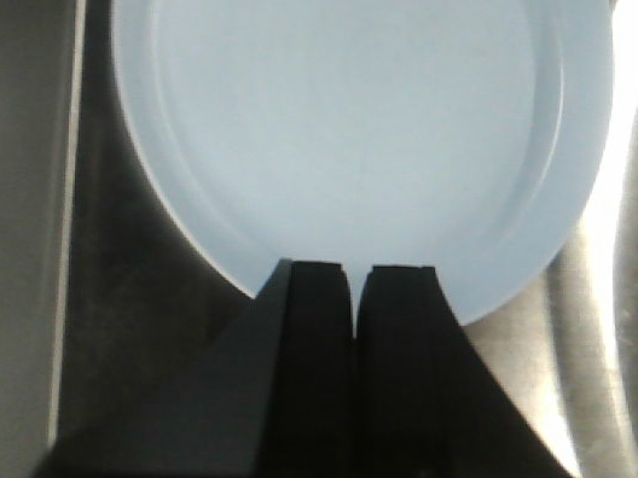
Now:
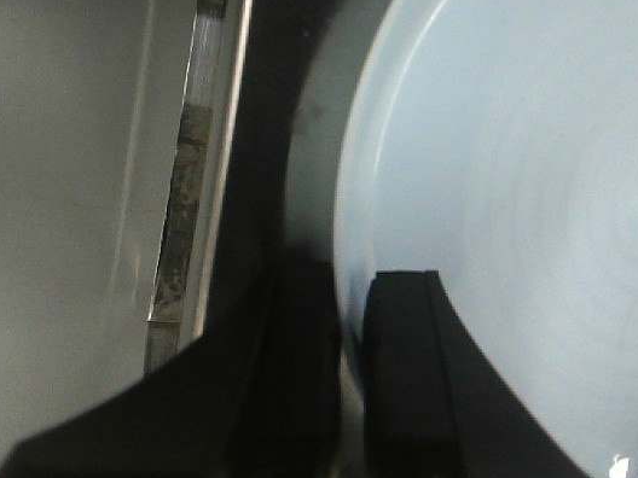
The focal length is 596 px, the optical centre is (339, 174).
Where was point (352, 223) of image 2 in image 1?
[159, 56]
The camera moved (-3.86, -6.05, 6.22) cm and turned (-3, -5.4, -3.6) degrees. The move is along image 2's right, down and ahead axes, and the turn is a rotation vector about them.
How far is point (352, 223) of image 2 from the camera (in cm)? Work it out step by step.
Same point in image 1: (159, 56)
Lens distortion: small
With the camera's turn undone = (159, 56) rotated by (3, 5.4, 3.6) degrees = (226, 17)
Disparity in y = 17 - 223 = -206 px
Pixels from centre = 17 - 174 = -157 px
Depth = (focal length * move down - pixels from centre * move ahead) / disparity = (596 * (-6.05) - (-157) * 6.22) / (-206) = (-3605.8 - (-976.54)) / (-206) = -2629.26 / (-206) = 12.8 cm
